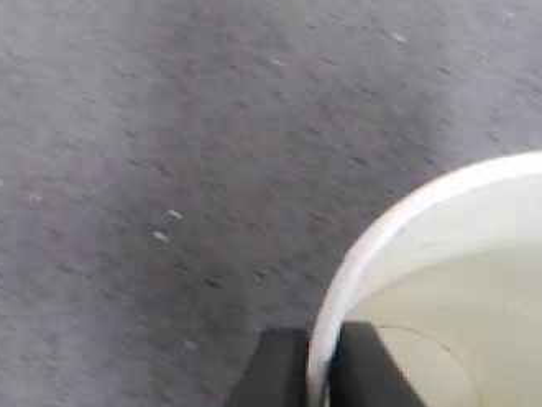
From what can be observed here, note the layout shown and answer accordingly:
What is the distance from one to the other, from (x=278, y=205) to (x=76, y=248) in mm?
80

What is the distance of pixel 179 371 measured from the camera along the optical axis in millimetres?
305

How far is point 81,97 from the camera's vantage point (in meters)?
0.35

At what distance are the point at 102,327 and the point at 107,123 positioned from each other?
0.09m

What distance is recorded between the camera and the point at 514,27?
0.36 metres

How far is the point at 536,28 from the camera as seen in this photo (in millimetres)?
356

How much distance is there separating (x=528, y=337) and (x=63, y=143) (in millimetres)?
229

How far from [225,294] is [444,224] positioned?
0.20 metres

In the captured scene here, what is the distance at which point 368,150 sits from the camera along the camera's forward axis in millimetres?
335

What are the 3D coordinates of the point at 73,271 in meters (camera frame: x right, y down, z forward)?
(-0.076, 0.026, 0.318)

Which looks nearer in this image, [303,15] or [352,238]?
[352,238]

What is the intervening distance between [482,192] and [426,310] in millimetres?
61

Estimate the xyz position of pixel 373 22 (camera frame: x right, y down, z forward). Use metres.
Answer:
(0.046, -0.081, 0.358)

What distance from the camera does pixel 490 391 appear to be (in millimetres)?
177

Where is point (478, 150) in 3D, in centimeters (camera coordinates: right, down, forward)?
(8.7, -2.2, 33.4)

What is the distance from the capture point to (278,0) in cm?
36.3

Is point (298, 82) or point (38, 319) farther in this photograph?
point (298, 82)

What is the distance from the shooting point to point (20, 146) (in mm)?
338

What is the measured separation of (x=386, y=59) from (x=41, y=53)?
5.87 inches

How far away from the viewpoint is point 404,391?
95 millimetres
